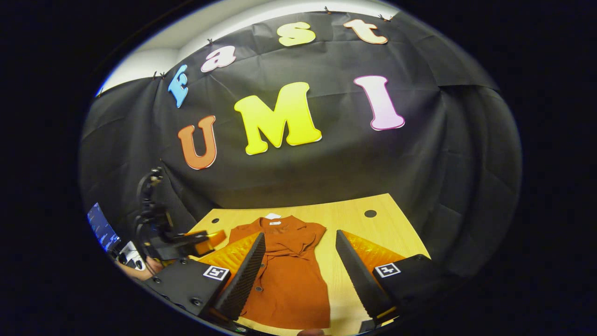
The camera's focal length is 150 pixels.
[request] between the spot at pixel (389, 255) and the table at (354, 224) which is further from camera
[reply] the table at (354, 224)
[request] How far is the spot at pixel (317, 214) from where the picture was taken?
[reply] around 67.8 cm
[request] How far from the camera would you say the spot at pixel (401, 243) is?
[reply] around 36.4 cm
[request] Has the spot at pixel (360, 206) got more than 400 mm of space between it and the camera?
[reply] yes
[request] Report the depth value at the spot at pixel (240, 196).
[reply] around 80.0 cm
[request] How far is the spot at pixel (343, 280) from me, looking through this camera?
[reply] around 30.5 cm
